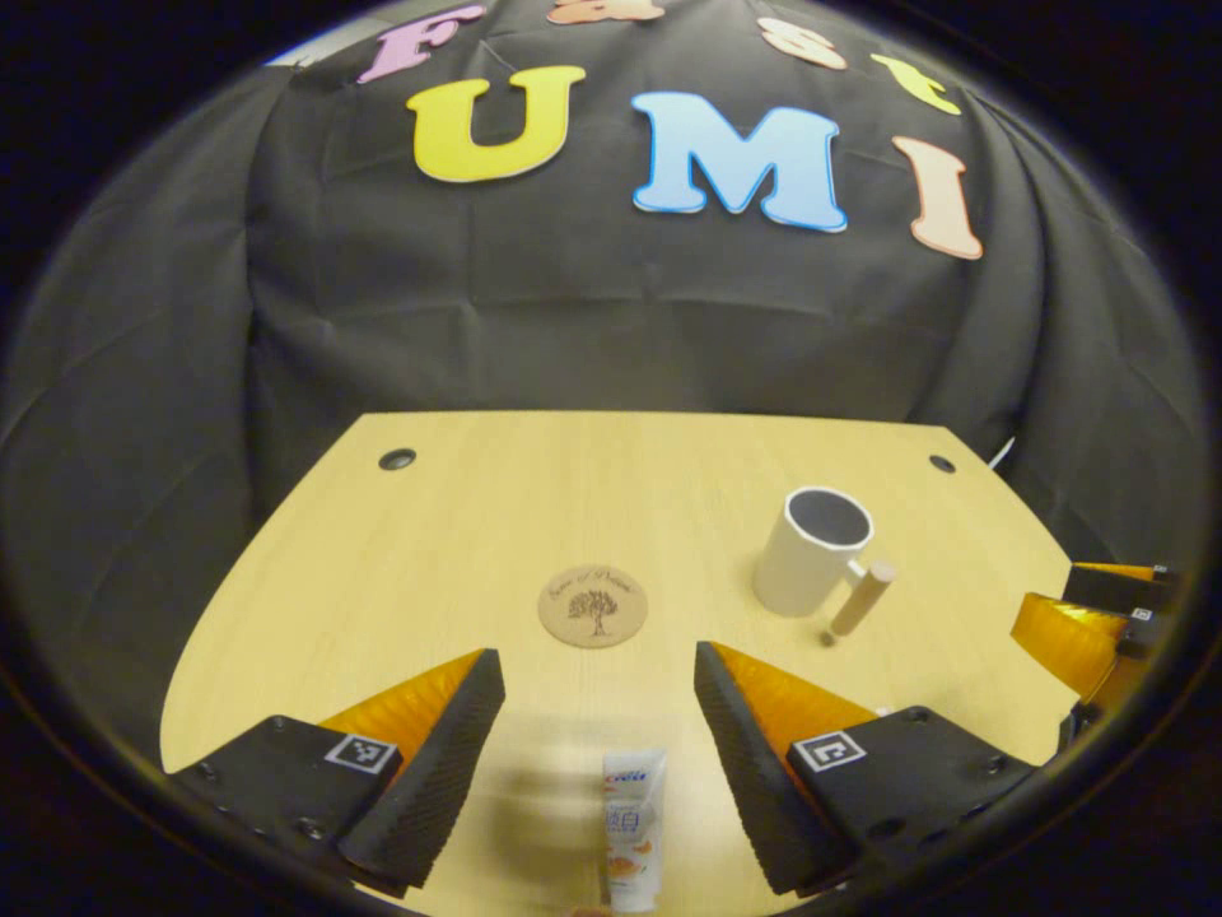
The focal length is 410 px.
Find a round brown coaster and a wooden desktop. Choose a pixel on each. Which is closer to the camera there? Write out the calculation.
Round brown coaster: at (592, 606), depth: about 35.2 cm
Wooden desktop: at (423, 559), depth: about 40.2 cm
Comparison: 35.2 < 40.2
Closer to the camera: round brown coaster
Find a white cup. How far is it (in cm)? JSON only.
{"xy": [810, 552], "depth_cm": 28.7}
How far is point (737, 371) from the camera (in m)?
0.751
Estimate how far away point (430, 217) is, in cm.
59.4
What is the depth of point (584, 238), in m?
0.627
